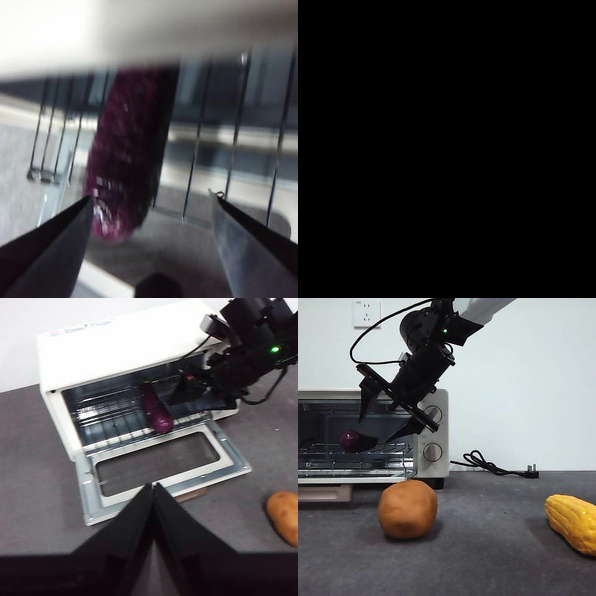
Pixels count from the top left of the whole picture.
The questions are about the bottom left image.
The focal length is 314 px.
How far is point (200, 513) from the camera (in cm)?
54.2
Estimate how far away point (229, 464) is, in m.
0.557
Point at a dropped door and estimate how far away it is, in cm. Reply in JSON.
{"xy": [154, 471], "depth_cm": 61.9}
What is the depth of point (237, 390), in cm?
48.6
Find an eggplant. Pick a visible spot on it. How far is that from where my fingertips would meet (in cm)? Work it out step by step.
Where the fingertips would meet: at (155, 505), depth ≈ 12.3 cm
Eggplant: at (156, 408), depth ≈ 56.9 cm
Forward = object depth - fingertip depth = 56.9 - 12.3 = 44.6 cm
Right of the fingertips ≈ 0.5 cm
Down from the fingertips ≈ -6.8 cm
Distance = sqrt(forward^2 + right^2 + down^2) = sqrt(44.6^2 + 0.5^2 + (-6.8)^2) = 45.1 cm
